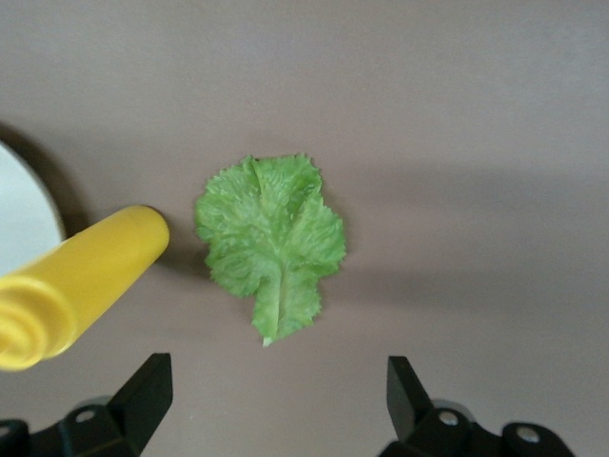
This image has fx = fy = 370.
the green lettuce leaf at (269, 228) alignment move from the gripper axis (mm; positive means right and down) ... -17, -46
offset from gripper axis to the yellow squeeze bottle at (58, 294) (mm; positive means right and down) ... -110, -26
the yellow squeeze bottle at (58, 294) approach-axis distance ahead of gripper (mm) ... 19
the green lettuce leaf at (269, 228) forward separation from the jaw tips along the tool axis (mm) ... 133
